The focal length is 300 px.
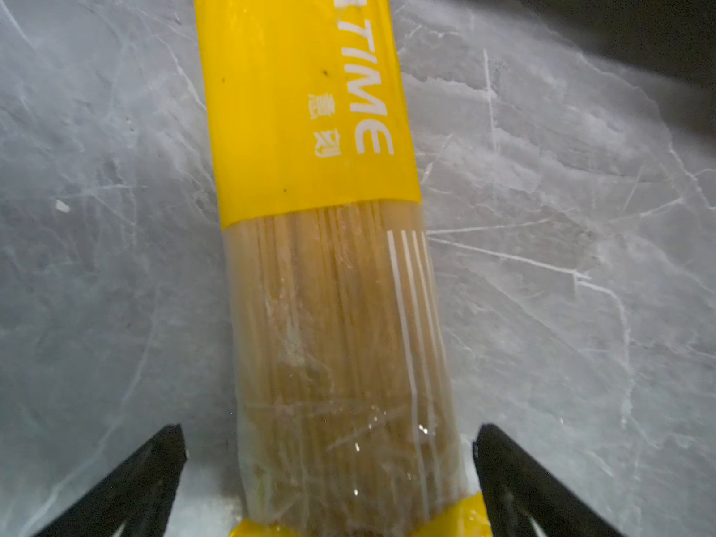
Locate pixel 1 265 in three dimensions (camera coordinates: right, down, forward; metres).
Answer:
(-0.138, -0.001, 0.104)

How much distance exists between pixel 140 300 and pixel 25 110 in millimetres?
88

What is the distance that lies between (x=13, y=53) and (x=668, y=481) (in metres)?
0.34

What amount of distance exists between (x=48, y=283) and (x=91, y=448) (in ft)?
0.20

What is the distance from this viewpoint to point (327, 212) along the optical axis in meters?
0.10

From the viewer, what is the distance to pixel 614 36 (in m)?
0.18

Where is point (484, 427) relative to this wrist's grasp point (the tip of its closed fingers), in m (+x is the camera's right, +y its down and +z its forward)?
(0.047, -0.007, 0.001)

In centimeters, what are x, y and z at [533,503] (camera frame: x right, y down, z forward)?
(4.0, 5.0, 7.2)

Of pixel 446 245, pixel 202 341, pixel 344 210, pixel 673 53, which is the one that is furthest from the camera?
pixel 673 53

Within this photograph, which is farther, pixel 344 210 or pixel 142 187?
pixel 142 187

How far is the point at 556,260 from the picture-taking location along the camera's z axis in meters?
0.15

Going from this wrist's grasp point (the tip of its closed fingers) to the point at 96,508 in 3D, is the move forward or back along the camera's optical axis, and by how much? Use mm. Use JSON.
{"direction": "back", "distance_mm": 36}

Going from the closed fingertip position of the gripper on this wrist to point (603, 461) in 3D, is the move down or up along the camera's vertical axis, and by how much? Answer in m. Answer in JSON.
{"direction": "down", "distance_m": 0.031}

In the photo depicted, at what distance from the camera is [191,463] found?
11.1 centimetres

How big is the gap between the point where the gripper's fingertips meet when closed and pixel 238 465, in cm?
4.9

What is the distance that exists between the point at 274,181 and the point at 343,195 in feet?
0.07

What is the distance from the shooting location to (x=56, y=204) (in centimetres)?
11.0

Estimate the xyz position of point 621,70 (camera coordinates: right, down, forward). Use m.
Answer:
(0.141, -0.099, 0.176)

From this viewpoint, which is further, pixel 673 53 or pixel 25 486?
pixel 673 53

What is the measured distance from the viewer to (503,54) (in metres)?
0.16

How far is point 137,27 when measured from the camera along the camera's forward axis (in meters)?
0.12

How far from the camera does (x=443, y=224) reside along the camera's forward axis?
14.4 centimetres

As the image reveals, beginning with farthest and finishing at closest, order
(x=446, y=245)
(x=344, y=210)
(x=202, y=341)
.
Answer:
(x=446, y=245) > (x=202, y=341) > (x=344, y=210)

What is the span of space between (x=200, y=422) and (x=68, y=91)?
140 mm

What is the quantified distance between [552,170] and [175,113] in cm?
18.0

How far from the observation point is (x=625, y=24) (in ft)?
0.59

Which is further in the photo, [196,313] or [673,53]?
[673,53]
